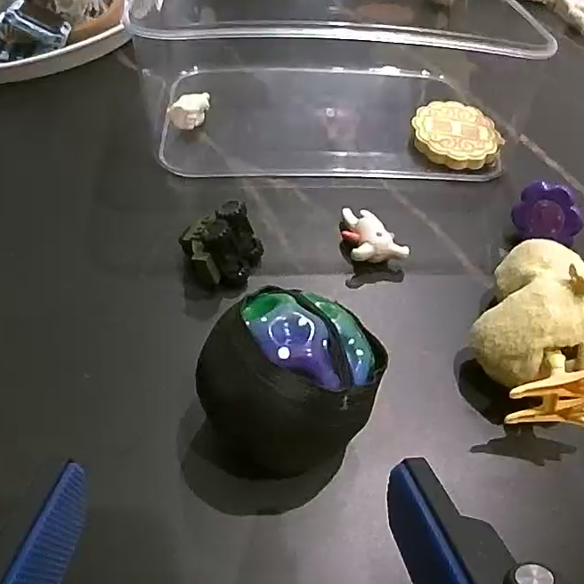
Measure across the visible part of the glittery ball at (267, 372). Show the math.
Real span ~ 5.8 cm
Endpoints: (205, 342), (366, 422)
Span in the image = sqrt((366 - 205)**2 + (422 - 342)**2) = 180 px
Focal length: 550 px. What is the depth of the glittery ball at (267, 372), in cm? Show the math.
Distance from the camera = focal length * real span / span in the image = 550 * 5.8 / 180 = 17.7 cm
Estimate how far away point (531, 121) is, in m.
0.35
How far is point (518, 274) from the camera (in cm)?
21.8
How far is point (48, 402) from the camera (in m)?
0.23
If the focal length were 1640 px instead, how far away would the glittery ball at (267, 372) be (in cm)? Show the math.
Distance from the camera = focal length * real span / span in the image = 1640 * 5.8 / 180 = 52.8 cm
